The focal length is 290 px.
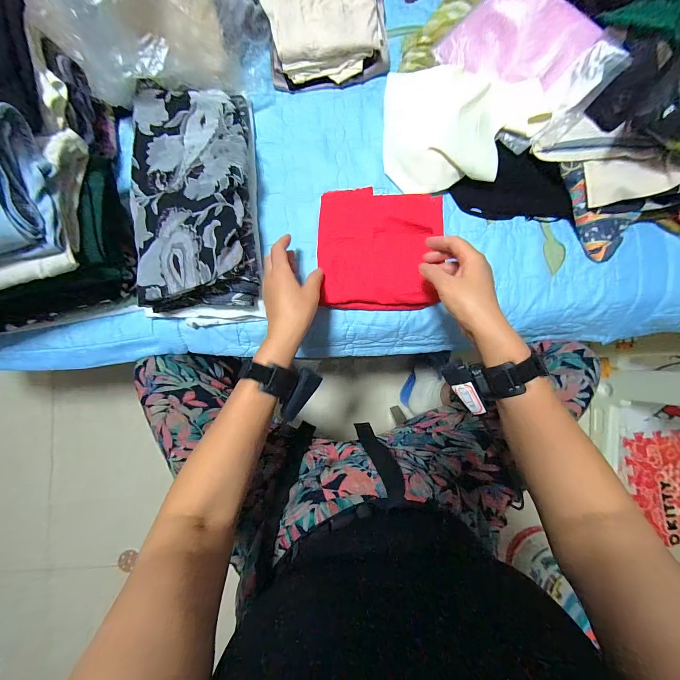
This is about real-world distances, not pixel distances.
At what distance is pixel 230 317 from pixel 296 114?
0.367 metres

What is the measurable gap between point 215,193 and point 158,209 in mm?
87

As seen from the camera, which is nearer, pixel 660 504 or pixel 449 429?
pixel 449 429

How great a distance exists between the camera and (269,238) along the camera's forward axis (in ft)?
1.542

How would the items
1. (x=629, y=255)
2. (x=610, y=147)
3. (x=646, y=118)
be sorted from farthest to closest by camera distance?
(x=629, y=255) → (x=610, y=147) → (x=646, y=118)

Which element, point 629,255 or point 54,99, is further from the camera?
point 629,255

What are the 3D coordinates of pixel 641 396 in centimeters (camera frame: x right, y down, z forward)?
(87.1, 16.4, 83.9)

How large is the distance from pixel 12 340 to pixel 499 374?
70.9cm

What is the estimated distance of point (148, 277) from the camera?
399 millimetres

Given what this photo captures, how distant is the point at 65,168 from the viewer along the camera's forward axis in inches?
14.25

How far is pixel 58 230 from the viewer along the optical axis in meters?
0.337

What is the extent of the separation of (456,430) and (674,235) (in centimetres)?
45.9

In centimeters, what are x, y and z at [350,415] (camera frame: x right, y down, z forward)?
(3.2, 24.3, 93.5)

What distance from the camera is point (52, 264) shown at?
0.346 m

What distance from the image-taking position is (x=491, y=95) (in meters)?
0.431

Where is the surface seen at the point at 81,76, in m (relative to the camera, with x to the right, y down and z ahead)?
(-0.389, -0.397, 0.437)

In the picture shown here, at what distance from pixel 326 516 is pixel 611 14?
0.766 m

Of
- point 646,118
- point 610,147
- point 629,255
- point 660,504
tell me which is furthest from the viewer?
point 660,504

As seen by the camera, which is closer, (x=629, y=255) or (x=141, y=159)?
(x=141, y=159)

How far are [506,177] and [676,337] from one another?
0.702 meters

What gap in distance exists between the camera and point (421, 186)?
1.545 ft

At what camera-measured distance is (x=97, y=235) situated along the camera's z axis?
1.288 ft

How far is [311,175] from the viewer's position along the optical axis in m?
0.492
